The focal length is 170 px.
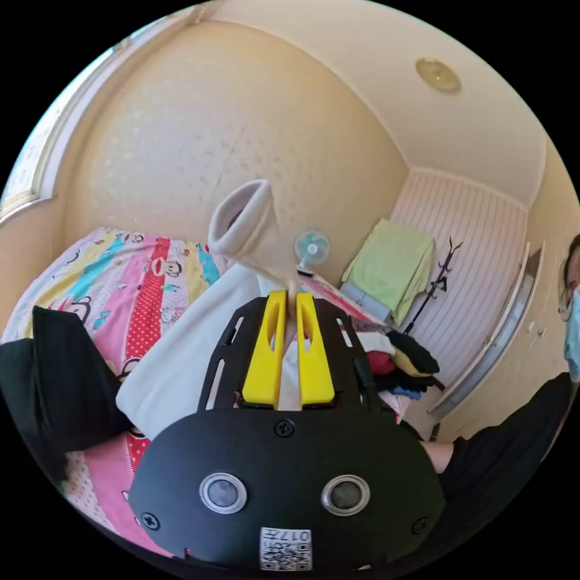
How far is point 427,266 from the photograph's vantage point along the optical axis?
1749 mm

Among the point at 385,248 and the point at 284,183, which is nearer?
the point at 284,183

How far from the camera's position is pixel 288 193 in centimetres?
140.7

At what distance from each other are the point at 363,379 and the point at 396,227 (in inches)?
102.50

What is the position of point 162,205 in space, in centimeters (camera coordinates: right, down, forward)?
(-96.9, -67.5, 94.8)

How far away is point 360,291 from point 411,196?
184.2cm

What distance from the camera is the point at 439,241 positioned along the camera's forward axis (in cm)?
174.6

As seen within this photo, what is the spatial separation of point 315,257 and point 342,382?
157.3 centimetres

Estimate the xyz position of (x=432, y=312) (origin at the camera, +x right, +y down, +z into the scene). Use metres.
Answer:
(1.886, 0.216, 1.828)

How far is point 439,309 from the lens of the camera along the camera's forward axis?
175.7 cm

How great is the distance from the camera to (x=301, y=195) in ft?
4.841

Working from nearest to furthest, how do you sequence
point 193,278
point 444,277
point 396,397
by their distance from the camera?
point 396,397, point 193,278, point 444,277

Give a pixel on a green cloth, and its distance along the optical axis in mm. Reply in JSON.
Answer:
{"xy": [393, 266], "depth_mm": 1924}

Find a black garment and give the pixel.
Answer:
[57,386]

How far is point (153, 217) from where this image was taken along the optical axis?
3.106ft

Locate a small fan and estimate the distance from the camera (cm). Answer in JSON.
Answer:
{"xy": [312, 248], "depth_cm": 153.2}

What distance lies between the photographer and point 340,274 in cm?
235.1

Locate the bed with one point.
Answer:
[130,275]

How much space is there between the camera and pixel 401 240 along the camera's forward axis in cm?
192.2

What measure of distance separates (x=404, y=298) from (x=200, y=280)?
6.994 feet

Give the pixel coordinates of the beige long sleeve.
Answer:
(181, 356)

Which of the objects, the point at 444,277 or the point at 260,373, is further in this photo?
the point at 444,277
